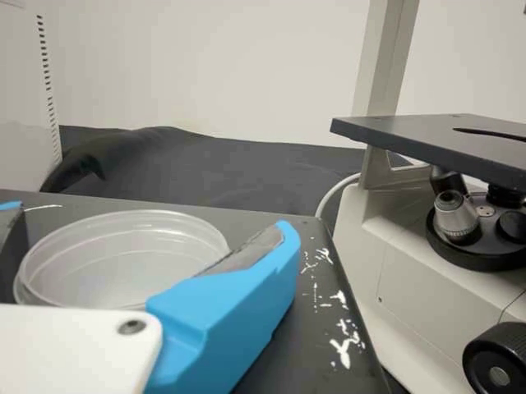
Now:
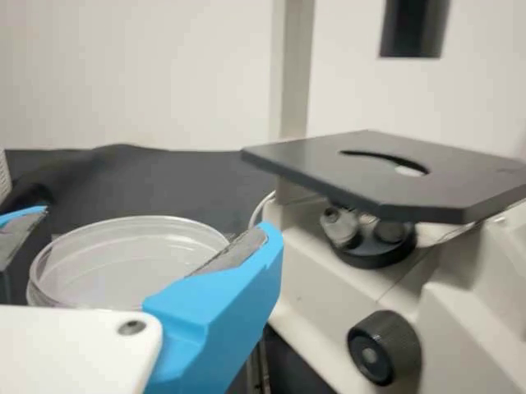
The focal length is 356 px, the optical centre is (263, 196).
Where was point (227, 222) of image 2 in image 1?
[279, 212]
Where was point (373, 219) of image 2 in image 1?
[493, 212]
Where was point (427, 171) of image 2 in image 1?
out of view
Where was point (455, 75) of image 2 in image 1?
out of view
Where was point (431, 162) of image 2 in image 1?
out of view
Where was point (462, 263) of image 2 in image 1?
out of view
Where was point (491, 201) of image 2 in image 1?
out of view
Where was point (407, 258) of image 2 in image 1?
out of view
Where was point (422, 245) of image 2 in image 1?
out of view
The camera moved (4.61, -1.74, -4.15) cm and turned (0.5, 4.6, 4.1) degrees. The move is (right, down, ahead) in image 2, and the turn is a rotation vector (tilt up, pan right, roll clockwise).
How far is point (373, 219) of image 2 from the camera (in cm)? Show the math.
Match in image 1: (493, 212)
Lens distortion: small
With the camera's turn undone = (493, 212) rotated by (-0.5, -4.6, -4.1) degrees = (455, 200)
Shift in x = 455 - 373 = 82 px
Pixels from centre = 455 - 263 = 192 px
Depth = (focal length * move right - pixels from centre * move ahead) / shift = (356 * 4.61 - 192 * (-4.15)) / 82 = (1641.16 - (-796.8)) / 82 = 2437.96 / 82 = 29.7 cm
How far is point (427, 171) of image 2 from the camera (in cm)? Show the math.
Match in image 1: out of view, so can't triangulate
Depth ≈ 27.5 cm
